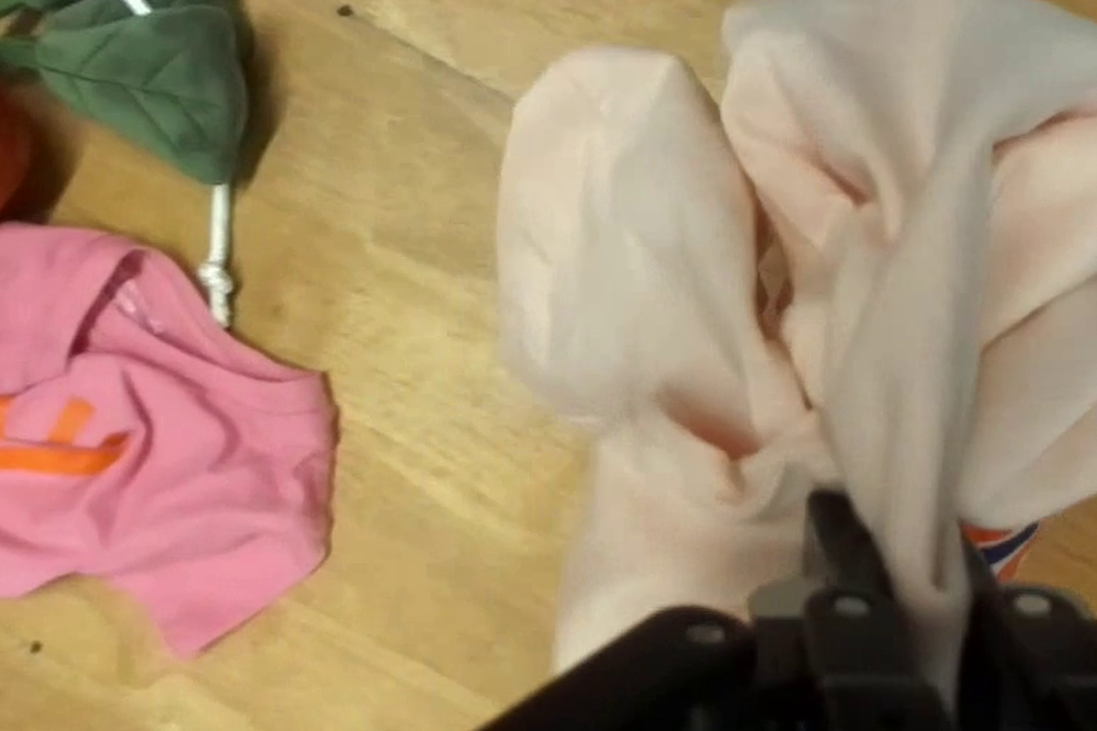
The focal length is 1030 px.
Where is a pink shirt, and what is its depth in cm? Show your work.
Location: (47, 432)
Endpoints: (40, 584), (69, 228)
Span in the image = √((69 - 40)² + (584 - 228)²) = 357 px
True span ≈ 14.6 cm
Depth = focal length × true span / span in the image = 1030 × 14.6 / 357 = 42.1 cm
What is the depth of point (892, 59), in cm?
16.5
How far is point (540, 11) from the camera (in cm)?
40.5
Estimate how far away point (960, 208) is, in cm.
15.4
